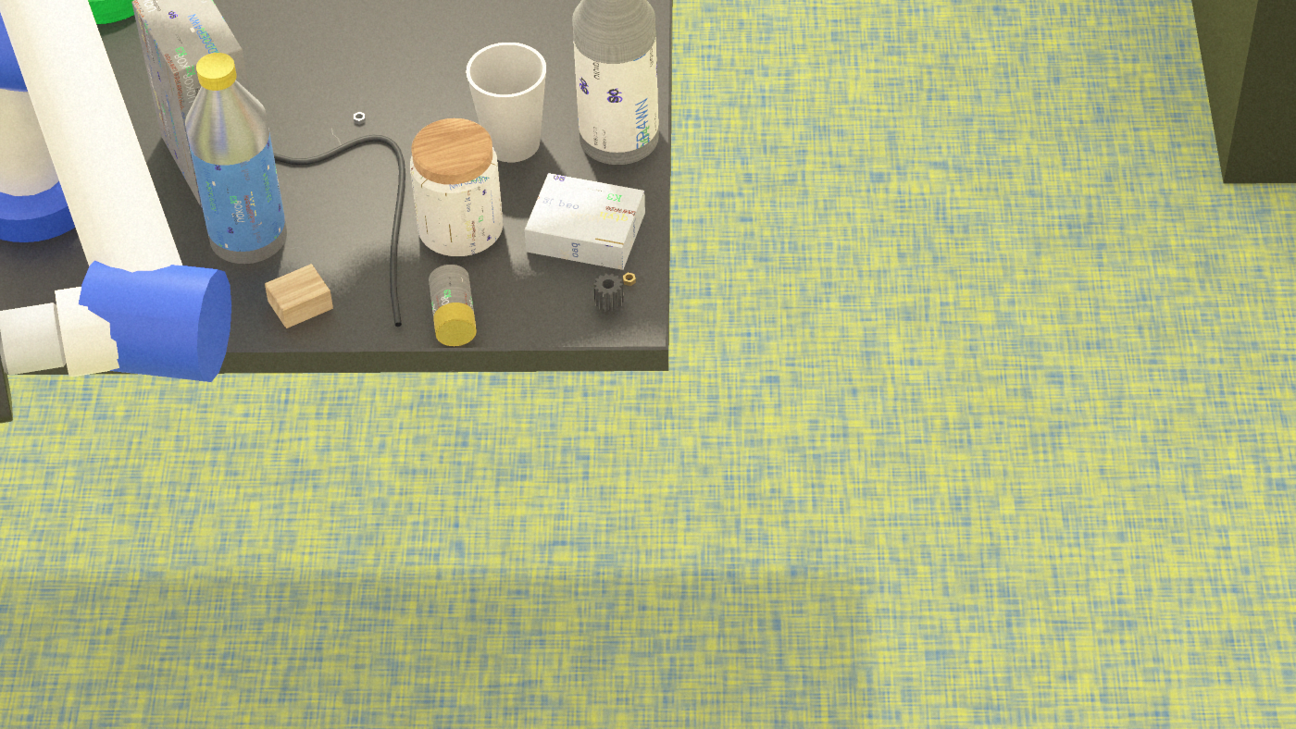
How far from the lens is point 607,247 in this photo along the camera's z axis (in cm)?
226.6

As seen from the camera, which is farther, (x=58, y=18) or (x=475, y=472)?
(x=475, y=472)

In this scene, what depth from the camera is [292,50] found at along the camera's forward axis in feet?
8.100

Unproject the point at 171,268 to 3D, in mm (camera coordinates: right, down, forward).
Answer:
(-360, -72, 2083)

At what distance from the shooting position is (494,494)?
119.12 inches

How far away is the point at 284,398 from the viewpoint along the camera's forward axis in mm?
3124

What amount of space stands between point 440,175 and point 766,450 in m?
0.920

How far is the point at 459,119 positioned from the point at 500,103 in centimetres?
5.7

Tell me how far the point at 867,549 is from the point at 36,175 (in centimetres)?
106.4

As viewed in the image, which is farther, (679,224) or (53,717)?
(679,224)

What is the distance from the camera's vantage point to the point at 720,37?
3502mm

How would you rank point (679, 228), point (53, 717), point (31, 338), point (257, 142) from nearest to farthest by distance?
point (31, 338), point (257, 142), point (53, 717), point (679, 228)

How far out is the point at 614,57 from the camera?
7.447 feet

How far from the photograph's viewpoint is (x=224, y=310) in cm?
211.6

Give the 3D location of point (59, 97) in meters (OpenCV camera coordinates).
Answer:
(-0.451, -0.205, 2.112)

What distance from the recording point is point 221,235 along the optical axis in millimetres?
2277

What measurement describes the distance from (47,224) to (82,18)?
23.2 cm
